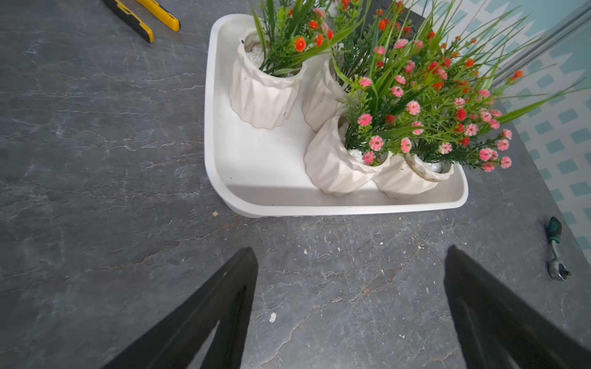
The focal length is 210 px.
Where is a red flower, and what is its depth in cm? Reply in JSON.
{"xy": [300, 42], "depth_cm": 19.8}
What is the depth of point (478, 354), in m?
0.07
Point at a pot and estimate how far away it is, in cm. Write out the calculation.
Position in the image: (263, 95)
Edges: (232, 70), (297, 93)
Size in the image = sqrt((297 - 232)^2 + (93 - 70)^2) = 69 px
Actual size: about 8.3 cm
Depth = focal length * actual size / size in the image = 210 * 8.3 / 69 = 25.3 cm
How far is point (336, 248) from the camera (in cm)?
29.7
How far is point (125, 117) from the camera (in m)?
0.23
